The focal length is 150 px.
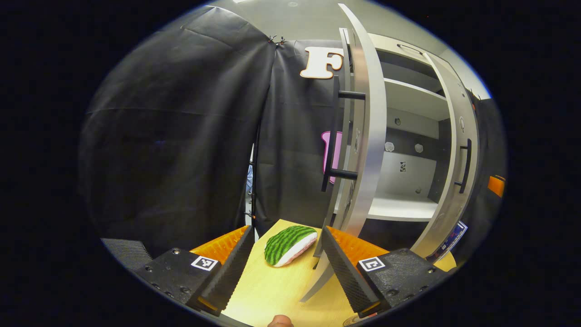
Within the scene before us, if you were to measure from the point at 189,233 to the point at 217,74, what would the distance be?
678 millimetres

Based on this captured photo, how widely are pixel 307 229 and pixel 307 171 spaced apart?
0.326 metres

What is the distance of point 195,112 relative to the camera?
37.0 cm

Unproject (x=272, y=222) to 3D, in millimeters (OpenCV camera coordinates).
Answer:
(-105, 382, 797)

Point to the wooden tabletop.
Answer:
[272,290]

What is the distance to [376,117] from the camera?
0.297 ft

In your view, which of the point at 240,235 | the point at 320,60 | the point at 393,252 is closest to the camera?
the point at 393,252

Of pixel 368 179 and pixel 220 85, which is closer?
pixel 368 179

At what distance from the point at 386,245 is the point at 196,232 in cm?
71.0

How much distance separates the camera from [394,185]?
1.707 ft

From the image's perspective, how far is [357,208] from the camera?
0.105m

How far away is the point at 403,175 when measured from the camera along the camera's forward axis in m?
0.500

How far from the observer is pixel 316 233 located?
0.540 metres

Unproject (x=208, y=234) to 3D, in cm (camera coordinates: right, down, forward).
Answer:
(-34.7, 32.9, 47.9)

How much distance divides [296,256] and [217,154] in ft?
1.686

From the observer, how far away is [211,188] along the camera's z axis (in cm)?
49.1

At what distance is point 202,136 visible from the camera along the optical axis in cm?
41.6

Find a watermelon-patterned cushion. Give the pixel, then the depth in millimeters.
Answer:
(289,245), 432 millimeters

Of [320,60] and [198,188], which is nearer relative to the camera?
[198,188]
